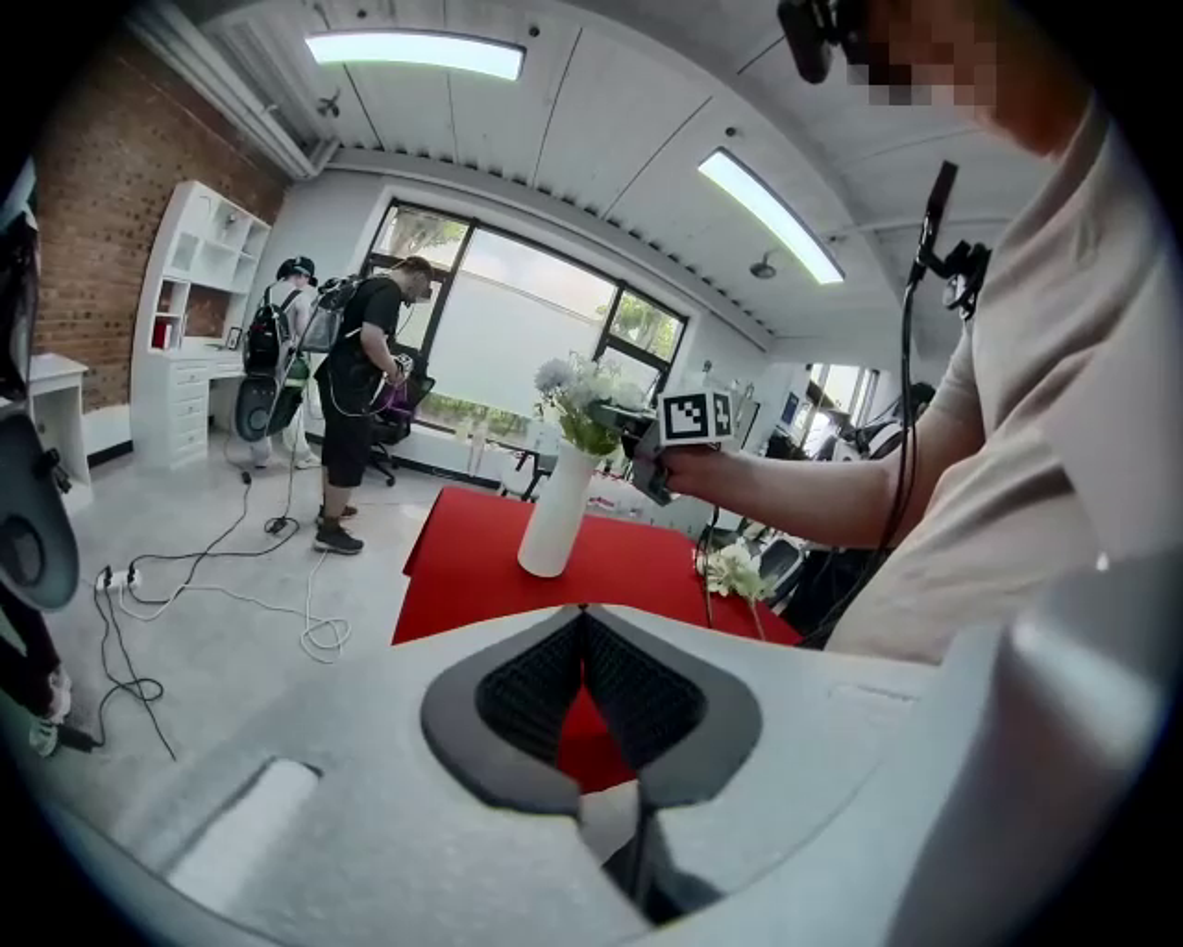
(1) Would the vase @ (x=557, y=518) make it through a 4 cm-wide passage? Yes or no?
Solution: No
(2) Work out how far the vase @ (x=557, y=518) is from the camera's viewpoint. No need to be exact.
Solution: ~46 cm
